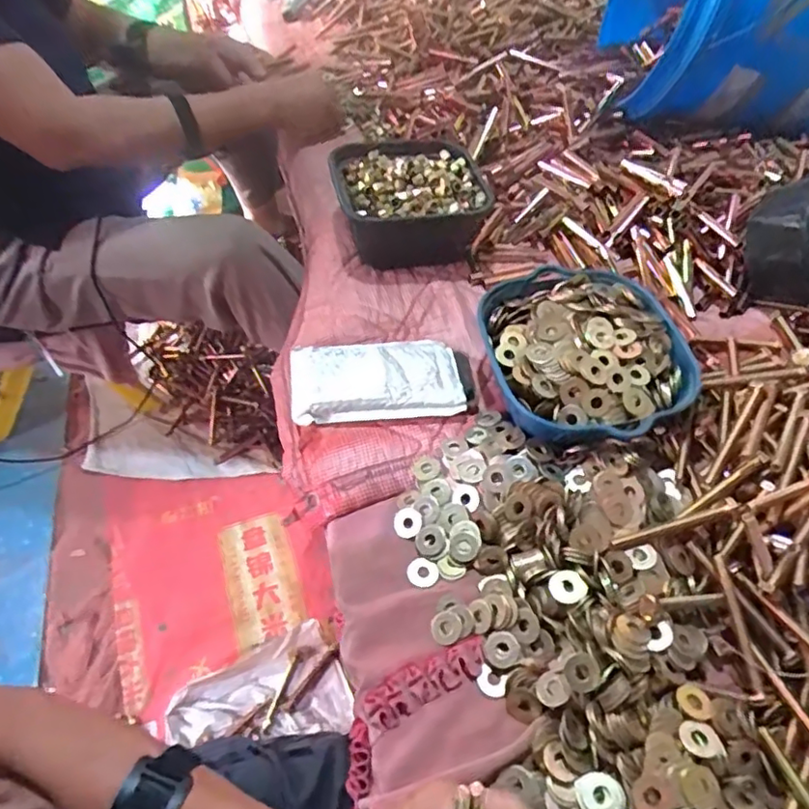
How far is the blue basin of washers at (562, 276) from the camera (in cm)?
57.7
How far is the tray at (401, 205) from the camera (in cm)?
72.0
